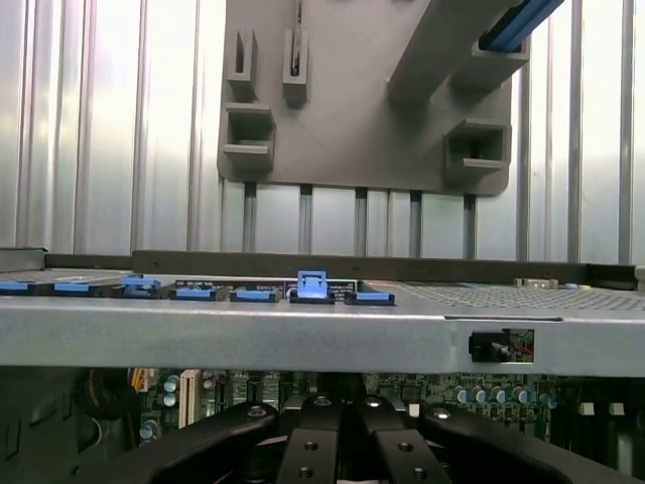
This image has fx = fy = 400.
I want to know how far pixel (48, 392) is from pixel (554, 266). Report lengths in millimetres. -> 305
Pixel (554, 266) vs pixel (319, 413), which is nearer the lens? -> pixel (319, 413)
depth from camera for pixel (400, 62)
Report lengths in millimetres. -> 243
